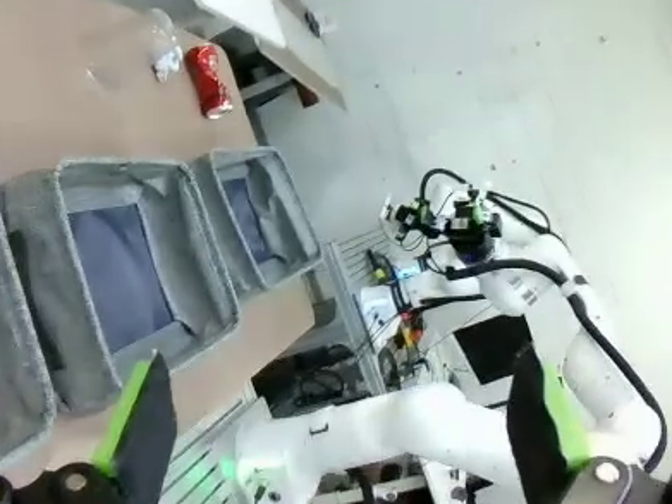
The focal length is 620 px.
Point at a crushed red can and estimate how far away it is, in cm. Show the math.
Pixel: (203, 59)
Edge pixels: (199, 45), (217, 117)
Size in pixels = √((217 − 199)² + (117 − 45)²) = 74 px
True size ≈ 13.0 cm
Depth = focal length × true size / size in pixels = 620 × 13.0 / 74 = 108.9 cm
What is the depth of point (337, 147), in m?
3.721
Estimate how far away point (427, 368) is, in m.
2.522
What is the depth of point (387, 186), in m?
3.654
